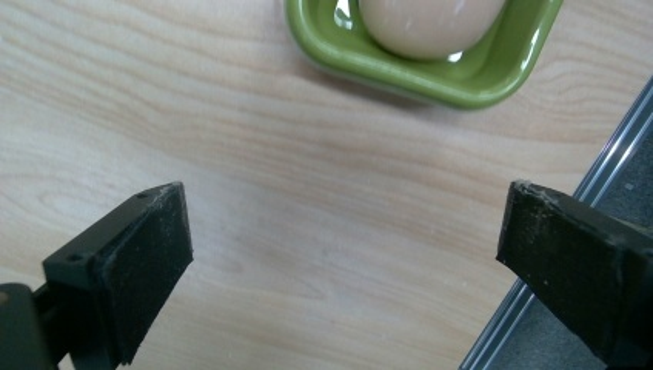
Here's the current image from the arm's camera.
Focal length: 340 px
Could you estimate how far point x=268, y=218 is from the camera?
Roughly 6.9 inches.
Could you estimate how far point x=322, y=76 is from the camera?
Roughly 6.1 inches.
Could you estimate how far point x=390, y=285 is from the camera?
Roughly 7.5 inches.
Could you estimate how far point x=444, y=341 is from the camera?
Roughly 8.0 inches.
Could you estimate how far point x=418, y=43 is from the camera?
Roughly 4.7 inches.
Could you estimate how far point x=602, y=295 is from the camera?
Roughly 2.5 inches.
